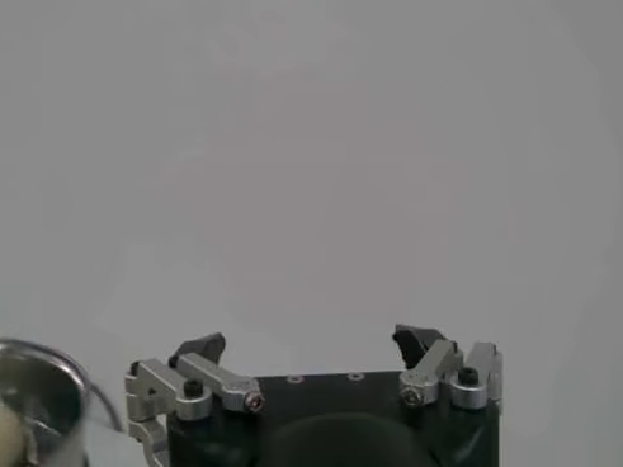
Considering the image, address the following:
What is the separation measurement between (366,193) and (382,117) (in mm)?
80

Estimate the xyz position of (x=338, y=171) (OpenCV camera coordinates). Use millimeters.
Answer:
(28, -66, 457)

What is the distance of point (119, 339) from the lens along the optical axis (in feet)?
1.942

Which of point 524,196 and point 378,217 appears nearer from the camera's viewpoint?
point 524,196

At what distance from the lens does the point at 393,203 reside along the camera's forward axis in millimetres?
435

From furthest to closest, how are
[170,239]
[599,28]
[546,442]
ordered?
[170,239], [546,442], [599,28]

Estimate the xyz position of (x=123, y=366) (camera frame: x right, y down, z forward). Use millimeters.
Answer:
(-276, 195, 594)

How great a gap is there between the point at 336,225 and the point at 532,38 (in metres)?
0.248

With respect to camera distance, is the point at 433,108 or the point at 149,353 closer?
the point at 433,108

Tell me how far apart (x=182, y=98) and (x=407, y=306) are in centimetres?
37.5

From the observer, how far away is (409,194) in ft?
1.411

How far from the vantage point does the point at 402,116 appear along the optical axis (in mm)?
432

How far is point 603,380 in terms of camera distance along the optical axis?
38.6 centimetres

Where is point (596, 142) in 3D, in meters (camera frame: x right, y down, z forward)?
(0.244, -0.077, 0.370)

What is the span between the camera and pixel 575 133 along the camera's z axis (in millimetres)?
375

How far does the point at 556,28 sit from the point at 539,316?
0.844 feet

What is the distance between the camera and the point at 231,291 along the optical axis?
51.5 centimetres

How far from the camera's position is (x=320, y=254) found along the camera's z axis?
0.468 m

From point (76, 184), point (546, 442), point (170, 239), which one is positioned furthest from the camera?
point (76, 184)

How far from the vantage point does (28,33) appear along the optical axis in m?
0.633

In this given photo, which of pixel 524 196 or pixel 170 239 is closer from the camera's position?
pixel 524 196

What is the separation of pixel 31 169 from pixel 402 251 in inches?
23.23

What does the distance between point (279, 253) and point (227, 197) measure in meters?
0.095
